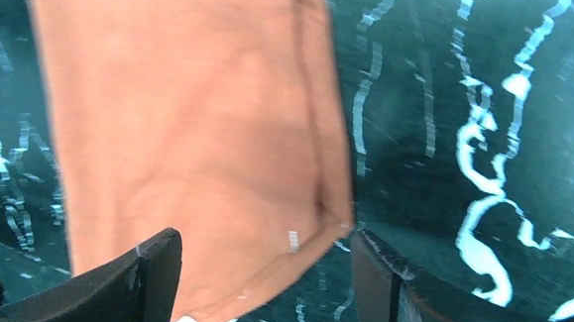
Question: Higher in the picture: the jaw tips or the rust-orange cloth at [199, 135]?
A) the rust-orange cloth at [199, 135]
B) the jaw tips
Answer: A

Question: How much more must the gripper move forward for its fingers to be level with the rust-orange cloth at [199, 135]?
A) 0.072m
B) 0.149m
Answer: A

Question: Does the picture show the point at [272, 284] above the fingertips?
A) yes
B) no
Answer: B

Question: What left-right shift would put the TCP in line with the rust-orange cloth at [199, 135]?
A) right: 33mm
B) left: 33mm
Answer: B

